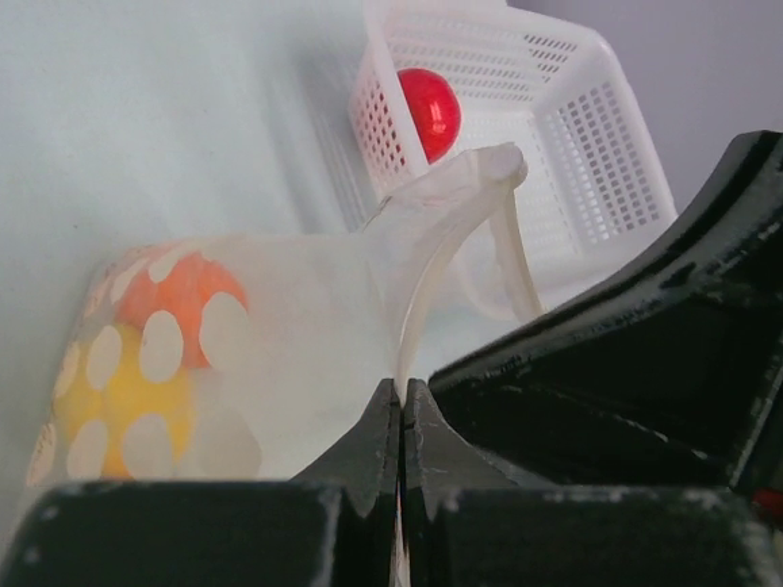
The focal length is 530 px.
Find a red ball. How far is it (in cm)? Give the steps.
Location: (433, 102)
Edges: (420, 70), (449, 149)
Apparent span = sqrt((449 - 420)^2 + (149 - 70)^2) = 84 px
True span ≈ 6.8 cm
Distance from the camera = focal length * true span / apparent span = 530 * 6.8 / 84 = 42.9 cm
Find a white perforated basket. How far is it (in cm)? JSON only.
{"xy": [537, 81], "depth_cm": 59.0}
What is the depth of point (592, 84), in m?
0.585
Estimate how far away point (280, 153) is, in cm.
41.9
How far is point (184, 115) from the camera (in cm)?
37.8
